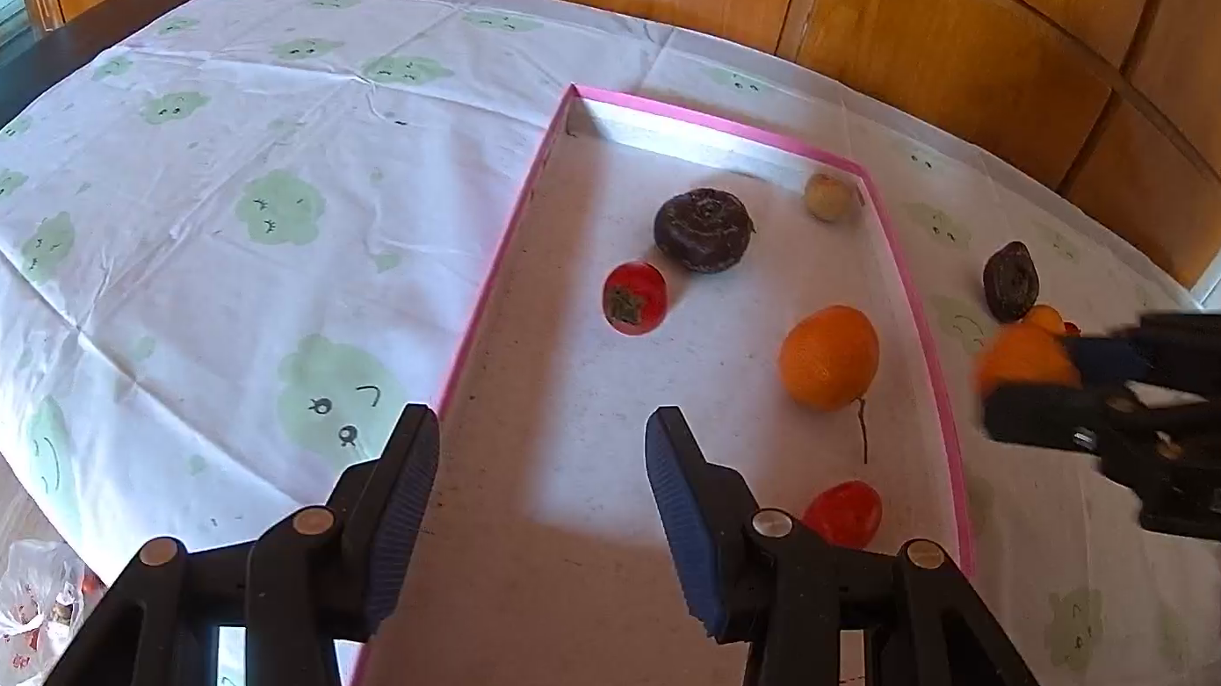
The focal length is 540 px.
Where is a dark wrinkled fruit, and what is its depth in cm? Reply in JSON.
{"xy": [702, 227], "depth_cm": 22.3}
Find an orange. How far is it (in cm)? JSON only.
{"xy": [829, 354], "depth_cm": 17.2}
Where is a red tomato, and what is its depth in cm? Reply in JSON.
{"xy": [843, 513], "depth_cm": 14.1}
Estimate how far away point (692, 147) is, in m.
0.29
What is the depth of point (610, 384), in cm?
19.4
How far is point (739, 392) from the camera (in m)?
0.20
